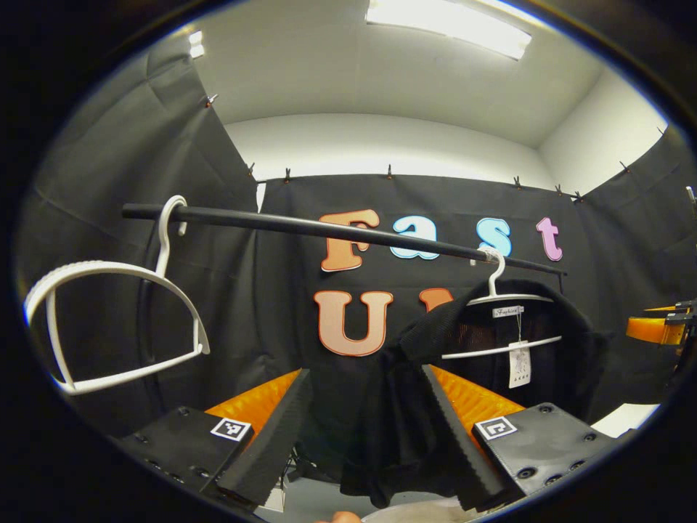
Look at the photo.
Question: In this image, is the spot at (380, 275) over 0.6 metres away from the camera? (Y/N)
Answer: Y

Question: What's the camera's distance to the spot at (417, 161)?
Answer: 2.29 metres

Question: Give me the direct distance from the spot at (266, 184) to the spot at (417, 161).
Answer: 1.73 metres

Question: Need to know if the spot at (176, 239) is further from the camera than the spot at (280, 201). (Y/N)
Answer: N

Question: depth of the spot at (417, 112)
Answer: 2.39 metres

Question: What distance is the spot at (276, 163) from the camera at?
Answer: 2.32 metres

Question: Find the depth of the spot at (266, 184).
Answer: 1.39 metres

